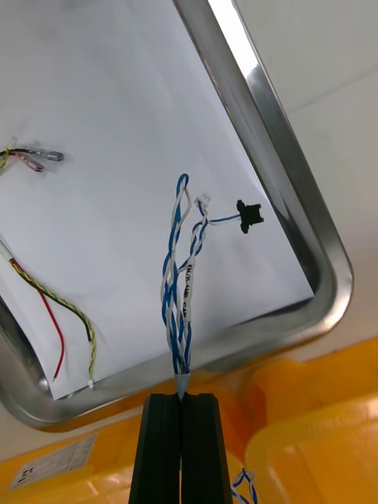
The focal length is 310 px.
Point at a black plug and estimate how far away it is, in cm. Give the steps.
Pixel: (248, 216)
Opposite edges: (240, 217), (259, 213)
Span in pixels = sqrt((259 - 240)**2 + (217 - 213)**2) = 19 px
Actual span ~ 1.2 cm
Distance from the camera = focal length * actual span / span in pixels = 310 * 1.2 / 19 = 19.6 cm
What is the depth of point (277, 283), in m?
0.203
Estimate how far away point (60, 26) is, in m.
0.191
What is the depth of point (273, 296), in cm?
20.6
